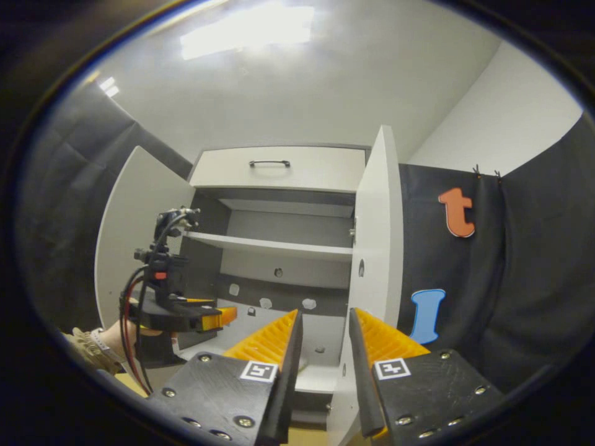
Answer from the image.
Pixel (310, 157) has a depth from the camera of 48.7cm.
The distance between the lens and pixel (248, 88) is 149.9cm.
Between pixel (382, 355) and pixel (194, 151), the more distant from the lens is pixel (194, 151).
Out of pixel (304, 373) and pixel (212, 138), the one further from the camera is pixel (212, 138).
